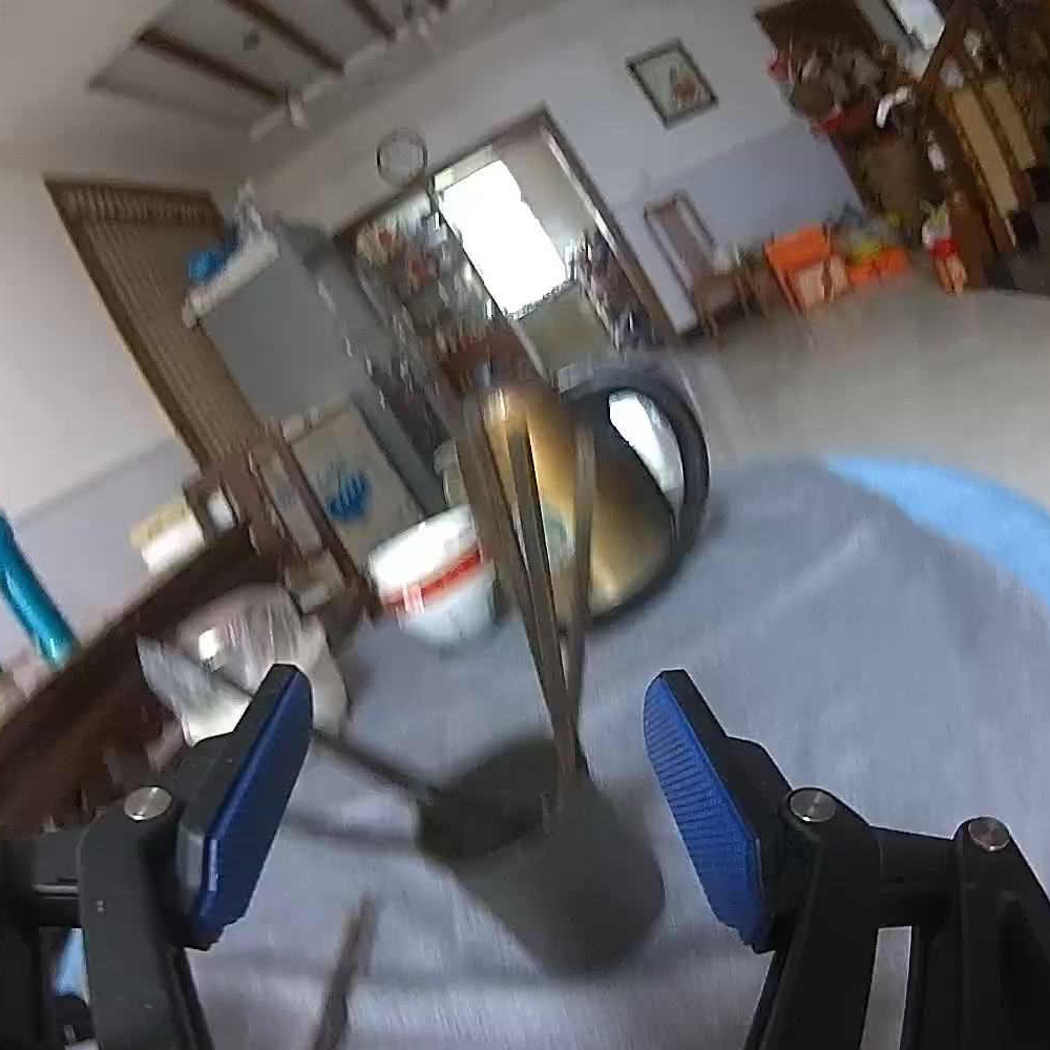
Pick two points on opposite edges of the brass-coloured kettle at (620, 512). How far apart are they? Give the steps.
Actual size: about 17.8 cm
Edge pixels: (576, 384), (648, 594)
Apparent size = sqrt((648 - 576)^2 + (594 - 384)^2) = 222 px
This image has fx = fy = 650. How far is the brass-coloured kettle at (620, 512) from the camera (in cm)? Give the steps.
Depth = focal length * actual size / apparent size = 650 * 17.8 / 222 = 52.1 cm
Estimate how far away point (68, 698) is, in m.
0.616
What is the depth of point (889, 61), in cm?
195.4
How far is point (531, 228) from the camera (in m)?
4.530
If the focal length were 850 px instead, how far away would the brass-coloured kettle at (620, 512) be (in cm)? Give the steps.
Depth = focal length * actual size / apparent size = 850 * 17.8 / 222 = 68.2 cm
